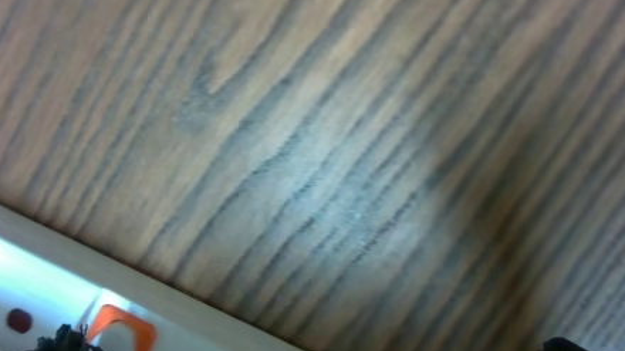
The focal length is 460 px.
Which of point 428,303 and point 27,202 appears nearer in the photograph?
point 428,303

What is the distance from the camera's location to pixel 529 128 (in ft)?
0.347

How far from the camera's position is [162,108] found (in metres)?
0.127

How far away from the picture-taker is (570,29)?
104 mm

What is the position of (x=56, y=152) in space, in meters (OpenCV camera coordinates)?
(-0.074, -0.006, 0.135)

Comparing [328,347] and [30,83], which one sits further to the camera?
[30,83]

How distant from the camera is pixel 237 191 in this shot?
12.2cm

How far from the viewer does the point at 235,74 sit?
4.82 inches

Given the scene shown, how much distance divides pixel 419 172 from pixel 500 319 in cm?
4.0

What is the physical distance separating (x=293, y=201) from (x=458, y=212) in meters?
0.041

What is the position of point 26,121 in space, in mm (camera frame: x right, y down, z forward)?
(-84, -16, 138)

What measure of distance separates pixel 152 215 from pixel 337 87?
0.200 feet

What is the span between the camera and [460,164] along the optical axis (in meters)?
0.109

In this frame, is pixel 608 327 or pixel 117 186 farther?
pixel 117 186

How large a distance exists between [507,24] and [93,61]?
0.111 m

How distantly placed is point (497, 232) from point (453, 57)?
4.3 cm

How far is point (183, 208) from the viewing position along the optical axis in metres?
0.125

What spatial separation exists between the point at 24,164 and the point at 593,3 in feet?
0.513

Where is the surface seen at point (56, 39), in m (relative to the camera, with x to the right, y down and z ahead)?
(-0.074, -0.039, 0.135)

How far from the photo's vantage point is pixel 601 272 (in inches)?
4.00

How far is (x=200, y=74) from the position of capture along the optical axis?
0.125 meters
